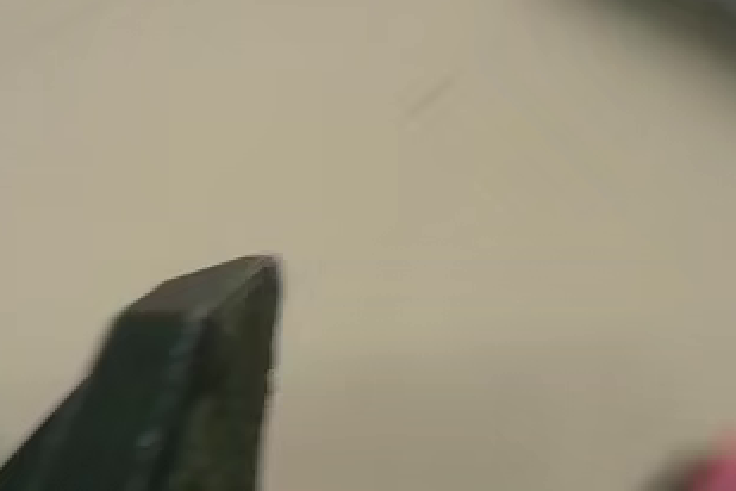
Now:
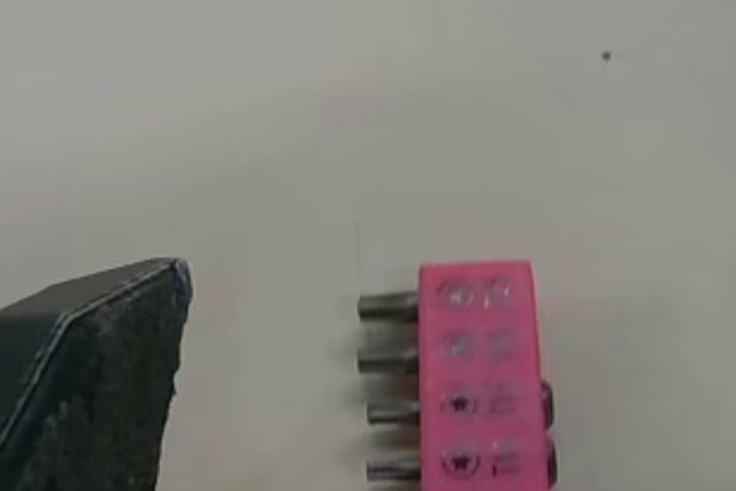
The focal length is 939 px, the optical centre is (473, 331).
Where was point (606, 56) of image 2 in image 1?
out of view
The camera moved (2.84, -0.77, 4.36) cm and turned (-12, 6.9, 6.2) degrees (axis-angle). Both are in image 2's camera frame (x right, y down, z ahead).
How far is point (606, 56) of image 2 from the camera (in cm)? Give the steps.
Match in image 1: out of view, so can't triangulate
Depth ~ 16.1 cm
